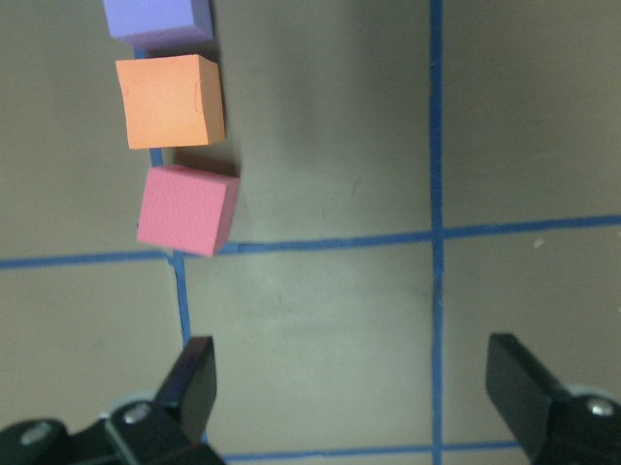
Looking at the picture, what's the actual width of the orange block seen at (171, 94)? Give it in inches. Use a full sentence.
To grasp the orange block seen at (171, 94), the gripper must open about 2.9 inches.
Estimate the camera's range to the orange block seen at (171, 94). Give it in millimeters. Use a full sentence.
The distance between the lens and the orange block seen at (171, 94) is 319 millimeters.
